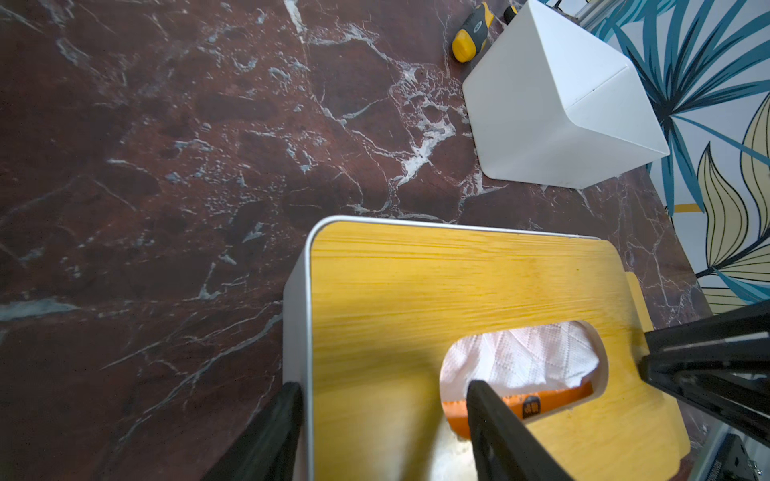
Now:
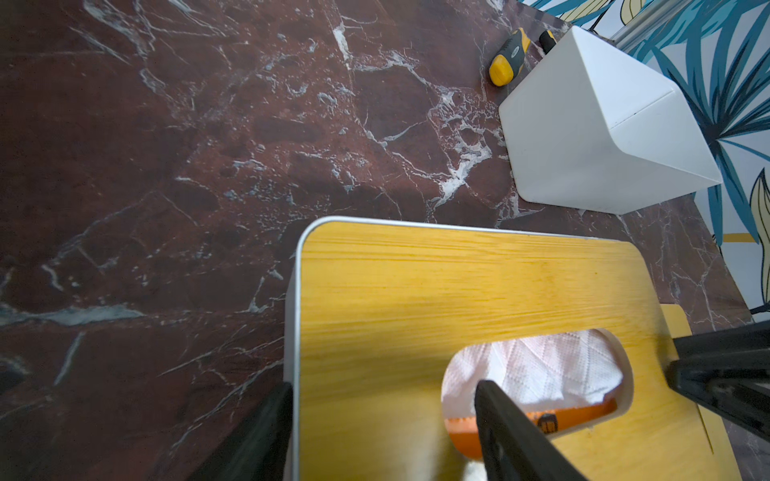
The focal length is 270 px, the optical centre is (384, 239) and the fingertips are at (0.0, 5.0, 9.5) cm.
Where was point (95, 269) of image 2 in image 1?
[15, 262]
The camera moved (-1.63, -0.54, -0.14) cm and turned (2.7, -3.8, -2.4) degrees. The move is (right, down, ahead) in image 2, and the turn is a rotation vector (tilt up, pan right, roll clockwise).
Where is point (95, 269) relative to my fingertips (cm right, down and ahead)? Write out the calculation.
Match in image 1: (15, 262)
Lens distortion: small
Corrected for the turn = (15, 262) rotated by (-2.7, 3.8, 2.4) degrees = (60, 259)
Parallax in x = 60 - 95 = -35 px
Pixels from centre = 60 - 384 = -324 px
Depth = (focal length * move right - pixels from centre * move ahead) / parallax = (270 * (-1.63) - (-324) * (-0.14)) / (-35) = (-440.1 - 45.36) / (-35) = -485.46 / (-35) = 13.9 cm
Right of the camera = (x - centre x) * depth / focal length = (95 - 384) * 13.9 / 270 = -14.9 cm
Down from the camera = (y - centre y) * depth / focal length = (269 - 239) * 13.9 / 270 = 1.5 cm
From the fingertips = (right, down, depth) - fingertips = (-14.9, 1.5, 13.9) - (0.0, 5.0, 9.5) = (-14.9, -3.5, 4.4) cm
Between the fingers? no
